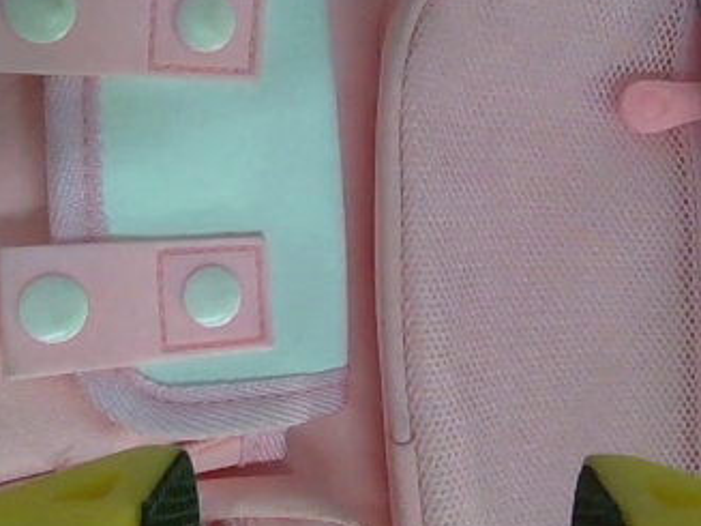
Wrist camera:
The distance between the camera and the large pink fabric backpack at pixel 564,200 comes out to 8.4 inches.
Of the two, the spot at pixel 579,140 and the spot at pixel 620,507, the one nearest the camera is the spot at pixel 620,507.
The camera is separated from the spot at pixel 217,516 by 7.3 inches.
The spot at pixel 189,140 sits 6.9 inches from the camera.
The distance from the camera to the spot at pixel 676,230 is 8.7 inches.
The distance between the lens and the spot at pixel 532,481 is 8.5 inches.
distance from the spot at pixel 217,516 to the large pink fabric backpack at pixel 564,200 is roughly 4.4 inches
